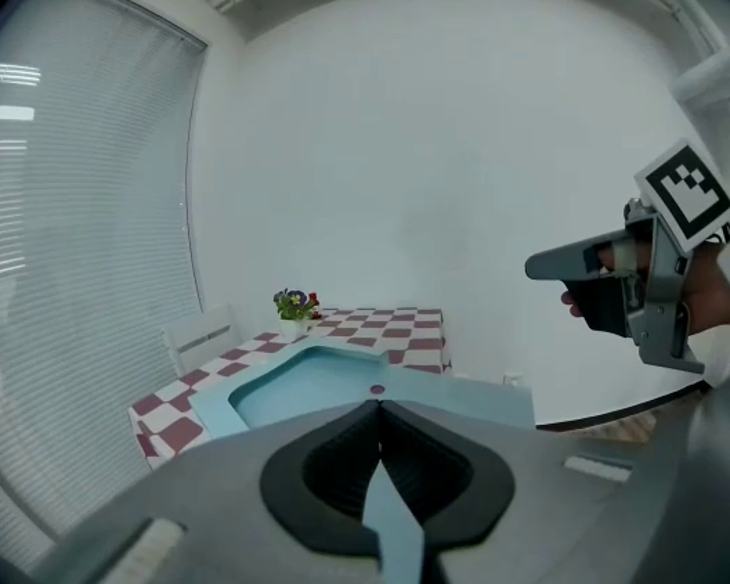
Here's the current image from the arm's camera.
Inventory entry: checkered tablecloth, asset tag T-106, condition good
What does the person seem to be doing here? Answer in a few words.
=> Operating hand-held grippers near a table
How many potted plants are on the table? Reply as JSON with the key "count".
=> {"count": 1}
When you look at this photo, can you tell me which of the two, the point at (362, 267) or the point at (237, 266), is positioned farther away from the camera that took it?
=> The point at (237, 266) is farther.
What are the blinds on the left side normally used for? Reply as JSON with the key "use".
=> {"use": "blocking light and giving privacy at a window"}
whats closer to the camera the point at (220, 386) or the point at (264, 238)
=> The point at (220, 386) is nearer.
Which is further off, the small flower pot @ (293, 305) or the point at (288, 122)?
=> Probably the point at (288, 122).
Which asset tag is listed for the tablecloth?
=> The tablecloth's asset tag is T-106.
